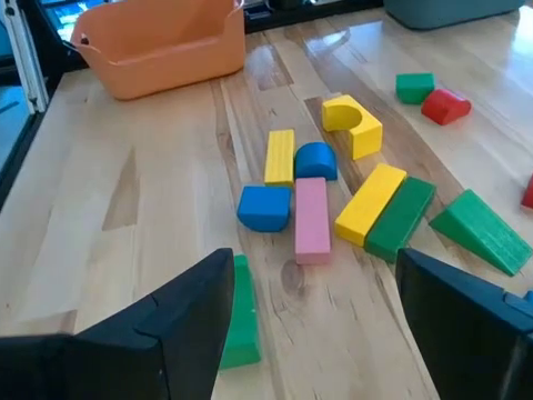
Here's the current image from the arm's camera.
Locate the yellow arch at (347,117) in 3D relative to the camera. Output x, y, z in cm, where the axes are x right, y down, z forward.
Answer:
[6.0, -8.0, 34.8]
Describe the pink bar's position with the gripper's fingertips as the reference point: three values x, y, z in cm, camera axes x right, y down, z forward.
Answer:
[1.1, -2.2, 17.7]
